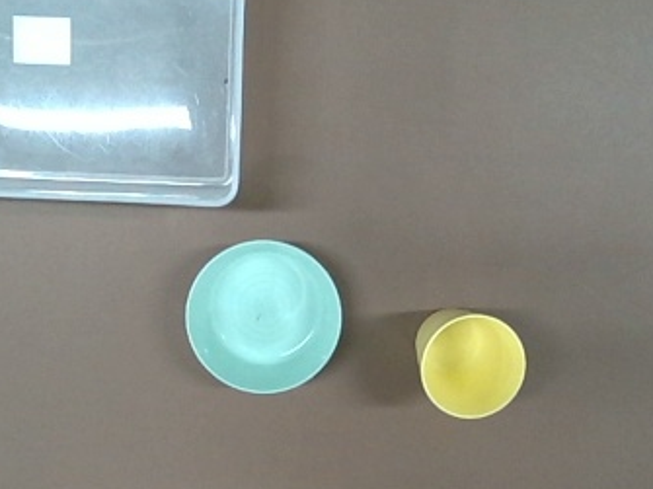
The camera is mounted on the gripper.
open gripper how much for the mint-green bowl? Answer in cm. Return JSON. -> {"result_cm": 12}
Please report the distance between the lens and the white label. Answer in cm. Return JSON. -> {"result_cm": 59}
